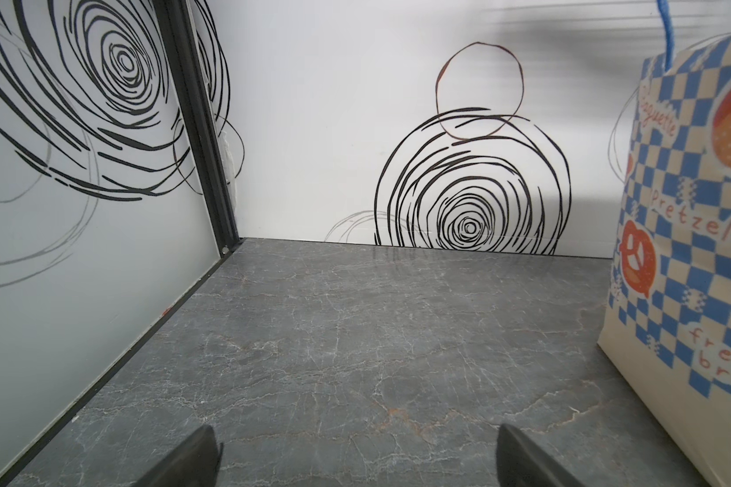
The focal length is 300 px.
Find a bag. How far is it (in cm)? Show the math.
Location: (691, 338)
Edges: (691, 50), (691, 460)
Apparent size = 460 − 50 = 410 px
Physical size ≈ 24.6 cm
Distance from the camera = focal length × physical size / apparent size = 300 × 24.6 / 410 = 18.0 cm
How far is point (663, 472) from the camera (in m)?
0.20
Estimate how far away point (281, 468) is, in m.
0.21
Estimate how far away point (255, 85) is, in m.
0.45
